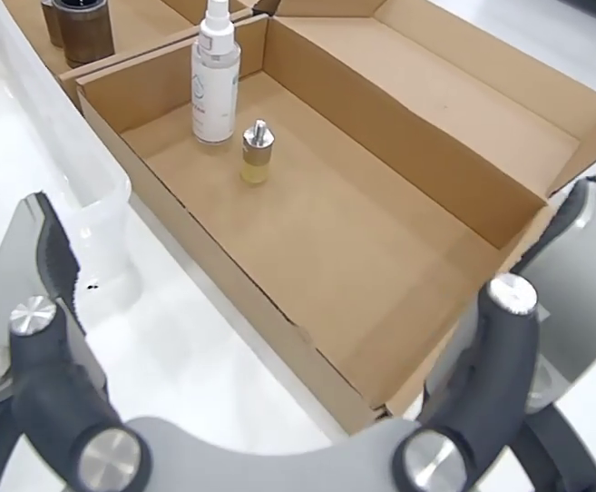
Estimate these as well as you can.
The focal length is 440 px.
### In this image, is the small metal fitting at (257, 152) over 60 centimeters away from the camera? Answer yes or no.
no

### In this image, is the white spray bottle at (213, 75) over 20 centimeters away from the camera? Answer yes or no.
yes

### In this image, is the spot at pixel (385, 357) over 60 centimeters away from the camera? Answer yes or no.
no

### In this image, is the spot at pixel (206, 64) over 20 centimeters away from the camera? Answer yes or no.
yes

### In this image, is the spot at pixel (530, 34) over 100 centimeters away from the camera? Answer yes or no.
yes

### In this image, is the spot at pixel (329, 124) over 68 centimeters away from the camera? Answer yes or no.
no

